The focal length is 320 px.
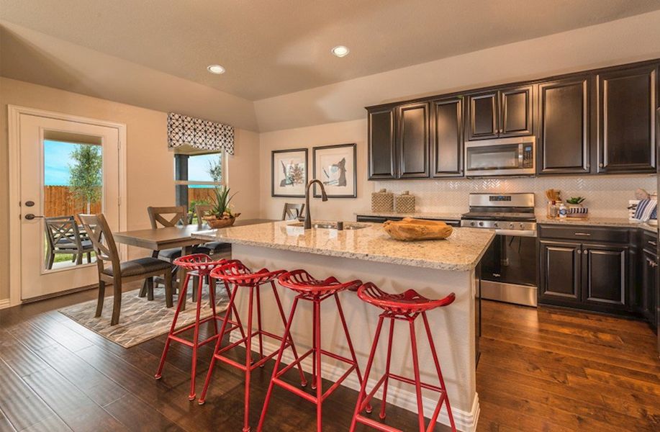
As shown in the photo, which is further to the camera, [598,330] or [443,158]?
[443,158]

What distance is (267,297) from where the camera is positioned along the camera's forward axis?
2.29 meters

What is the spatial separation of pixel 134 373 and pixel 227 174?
3.95 m

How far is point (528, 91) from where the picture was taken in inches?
133

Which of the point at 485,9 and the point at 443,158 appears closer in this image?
the point at 485,9

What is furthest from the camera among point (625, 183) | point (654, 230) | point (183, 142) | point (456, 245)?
point (183, 142)

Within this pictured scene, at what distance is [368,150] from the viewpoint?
4445mm

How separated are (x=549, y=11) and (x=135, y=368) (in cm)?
418

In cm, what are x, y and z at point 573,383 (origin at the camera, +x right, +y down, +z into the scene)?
(148, 102, 195)

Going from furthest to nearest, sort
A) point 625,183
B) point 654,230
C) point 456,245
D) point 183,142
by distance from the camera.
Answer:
point 183,142 → point 625,183 → point 654,230 → point 456,245

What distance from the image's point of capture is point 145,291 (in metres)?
3.62

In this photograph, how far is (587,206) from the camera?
11.4ft

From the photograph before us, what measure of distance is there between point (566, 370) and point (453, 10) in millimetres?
2809

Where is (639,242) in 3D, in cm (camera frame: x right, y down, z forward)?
(268, 23, 278)

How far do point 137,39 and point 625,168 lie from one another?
15.8ft

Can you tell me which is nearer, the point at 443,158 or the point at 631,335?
the point at 631,335

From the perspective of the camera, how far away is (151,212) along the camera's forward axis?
153 inches

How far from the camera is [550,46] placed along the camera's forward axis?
3.15 m

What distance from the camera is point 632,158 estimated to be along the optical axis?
297 cm

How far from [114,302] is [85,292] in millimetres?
1409

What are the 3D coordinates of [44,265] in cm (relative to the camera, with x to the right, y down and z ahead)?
(-315, 55, 355)

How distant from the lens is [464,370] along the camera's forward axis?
157cm

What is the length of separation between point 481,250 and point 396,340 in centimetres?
66
